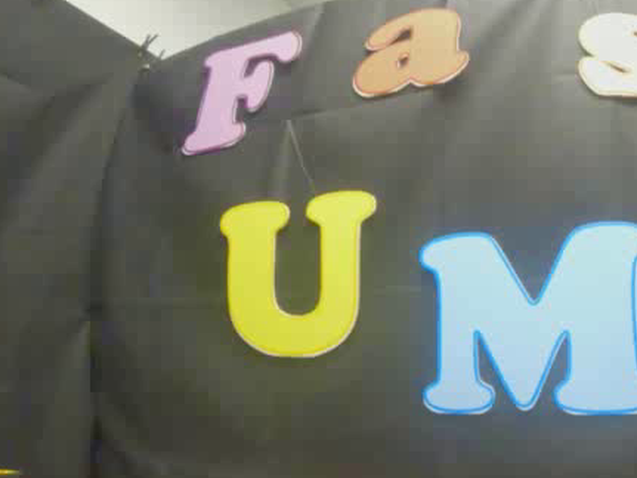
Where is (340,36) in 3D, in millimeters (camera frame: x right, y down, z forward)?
(-3, -437, 874)

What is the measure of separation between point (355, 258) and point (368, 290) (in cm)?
6.0

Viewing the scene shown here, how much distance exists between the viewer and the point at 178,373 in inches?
34.31

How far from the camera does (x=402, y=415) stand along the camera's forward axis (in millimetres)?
662

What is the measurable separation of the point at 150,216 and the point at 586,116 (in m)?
0.81

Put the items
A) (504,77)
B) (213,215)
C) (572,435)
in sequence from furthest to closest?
1. (213,215)
2. (504,77)
3. (572,435)

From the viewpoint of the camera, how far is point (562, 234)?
60.2 cm

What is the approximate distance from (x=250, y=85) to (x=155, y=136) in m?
0.24

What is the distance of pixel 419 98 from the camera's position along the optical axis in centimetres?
75.3

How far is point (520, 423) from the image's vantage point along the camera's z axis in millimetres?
576

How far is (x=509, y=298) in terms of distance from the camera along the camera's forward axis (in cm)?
61.1

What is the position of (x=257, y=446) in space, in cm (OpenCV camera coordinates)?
(-12.9, 37.8, 77.0)

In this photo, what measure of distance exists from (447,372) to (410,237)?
0.23 meters

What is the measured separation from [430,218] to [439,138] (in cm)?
14.3

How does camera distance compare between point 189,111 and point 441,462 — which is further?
point 189,111

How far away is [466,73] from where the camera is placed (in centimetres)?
72.4

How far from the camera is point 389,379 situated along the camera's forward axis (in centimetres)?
68.2

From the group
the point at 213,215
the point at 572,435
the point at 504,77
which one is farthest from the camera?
the point at 213,215

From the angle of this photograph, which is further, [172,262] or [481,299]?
[172,262]

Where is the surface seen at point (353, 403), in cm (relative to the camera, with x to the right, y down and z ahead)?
(4.5, 27.6, 70.2)

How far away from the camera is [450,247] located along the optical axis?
66.6 centimetres

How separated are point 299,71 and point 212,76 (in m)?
0.22
